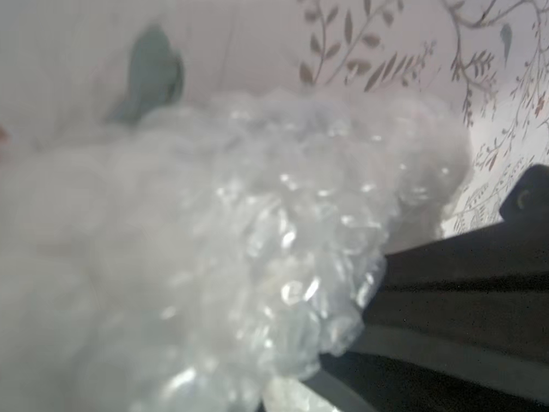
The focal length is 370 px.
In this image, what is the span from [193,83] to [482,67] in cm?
12.8

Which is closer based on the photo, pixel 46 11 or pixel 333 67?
pixel 46 11

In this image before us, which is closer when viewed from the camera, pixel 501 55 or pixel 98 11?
pixel 98 11

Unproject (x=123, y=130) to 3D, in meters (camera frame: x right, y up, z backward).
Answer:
(-0.026, 0.012, -0.060)

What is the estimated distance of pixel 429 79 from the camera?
12.2 centimetres

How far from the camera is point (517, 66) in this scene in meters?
0.170

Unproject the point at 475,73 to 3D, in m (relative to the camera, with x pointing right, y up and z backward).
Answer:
(0.076, 0.048, -0.144)

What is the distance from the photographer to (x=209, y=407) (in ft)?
0.206

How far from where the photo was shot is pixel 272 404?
92 mm

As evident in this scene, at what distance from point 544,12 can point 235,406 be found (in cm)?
20.1

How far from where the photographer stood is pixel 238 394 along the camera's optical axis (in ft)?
0.223

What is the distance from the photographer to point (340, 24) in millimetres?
85

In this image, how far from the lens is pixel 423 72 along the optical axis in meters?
0.118

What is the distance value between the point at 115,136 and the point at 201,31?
0.023 meters

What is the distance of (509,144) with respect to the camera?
0.205 m

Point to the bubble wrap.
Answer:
(249,252)

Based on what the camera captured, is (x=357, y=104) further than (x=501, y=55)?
No

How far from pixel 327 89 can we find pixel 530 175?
71 mm
